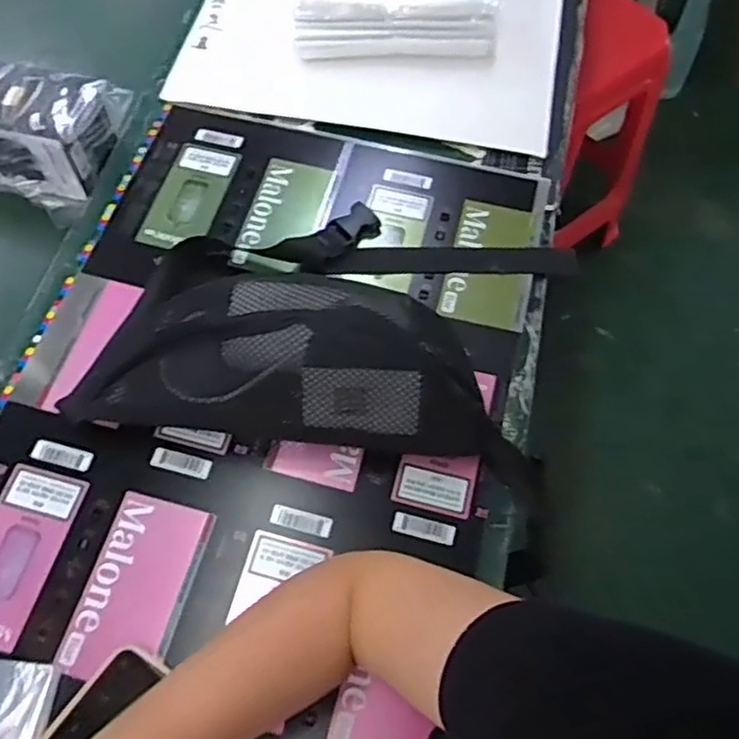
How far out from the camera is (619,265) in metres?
1.499

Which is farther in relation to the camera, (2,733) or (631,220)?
(631,220)

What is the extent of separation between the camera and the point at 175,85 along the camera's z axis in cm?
66.7

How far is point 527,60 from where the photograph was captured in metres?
0.682

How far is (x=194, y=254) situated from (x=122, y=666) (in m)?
0.315

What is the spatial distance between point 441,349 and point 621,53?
34.81 inches

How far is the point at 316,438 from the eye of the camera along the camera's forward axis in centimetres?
50.3

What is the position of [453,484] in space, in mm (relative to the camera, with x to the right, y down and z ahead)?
(60, 82, 488)

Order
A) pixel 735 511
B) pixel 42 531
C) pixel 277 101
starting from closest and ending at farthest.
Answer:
pixel 42 531 < pixel 277 101 < pixel 735 511

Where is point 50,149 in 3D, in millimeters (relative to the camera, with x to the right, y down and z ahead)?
(-258, -178, 552)

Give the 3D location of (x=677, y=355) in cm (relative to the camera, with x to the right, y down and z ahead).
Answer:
(65.2, -2.9, 144.8)

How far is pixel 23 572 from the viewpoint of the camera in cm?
45.8

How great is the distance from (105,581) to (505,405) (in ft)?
1.008

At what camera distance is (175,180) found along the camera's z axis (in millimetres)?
612

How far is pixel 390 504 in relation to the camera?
486 mm

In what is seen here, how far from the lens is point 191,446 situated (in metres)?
0.497

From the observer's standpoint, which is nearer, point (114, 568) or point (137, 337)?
point (114, 568)

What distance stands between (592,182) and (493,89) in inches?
35.51

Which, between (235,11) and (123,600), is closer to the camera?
(123,600)

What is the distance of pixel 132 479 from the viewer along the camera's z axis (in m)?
0.488

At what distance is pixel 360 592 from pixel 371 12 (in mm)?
538

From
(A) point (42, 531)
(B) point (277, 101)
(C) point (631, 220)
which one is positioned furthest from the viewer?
(C) point (631, 220)

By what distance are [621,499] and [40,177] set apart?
1.112m
